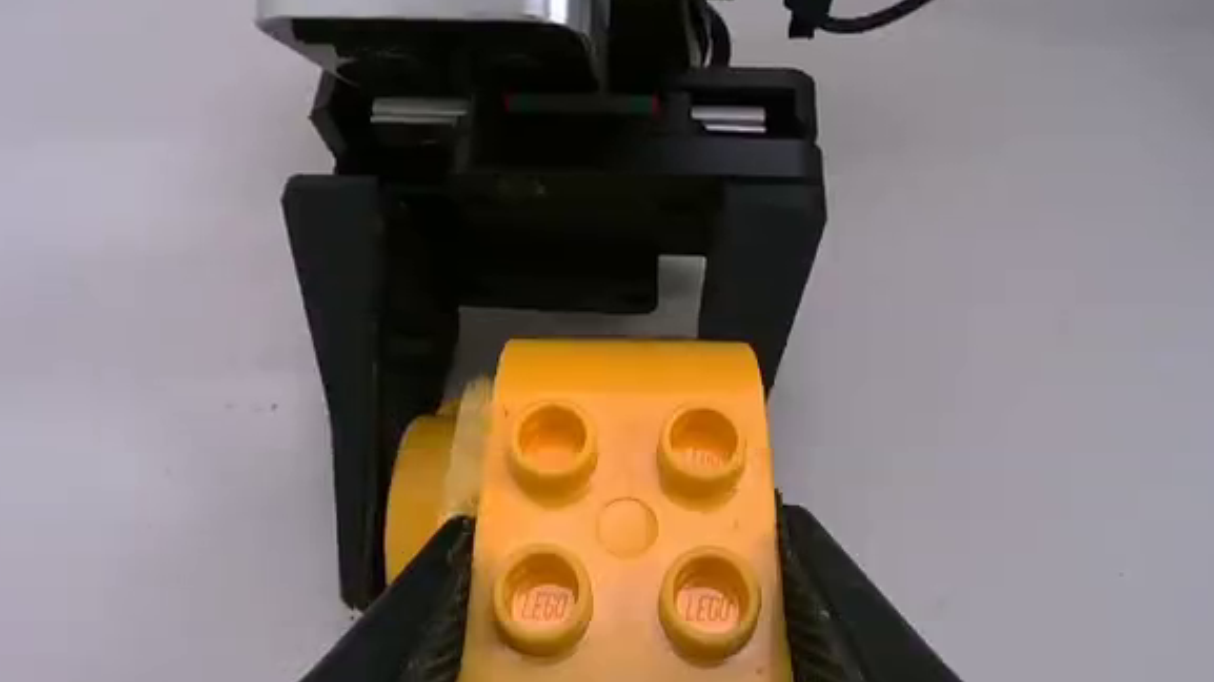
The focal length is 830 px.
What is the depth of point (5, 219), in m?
0.246
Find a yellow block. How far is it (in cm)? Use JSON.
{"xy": [628, 472], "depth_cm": 8.7}
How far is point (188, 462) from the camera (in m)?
0.187
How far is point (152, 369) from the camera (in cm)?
20.6
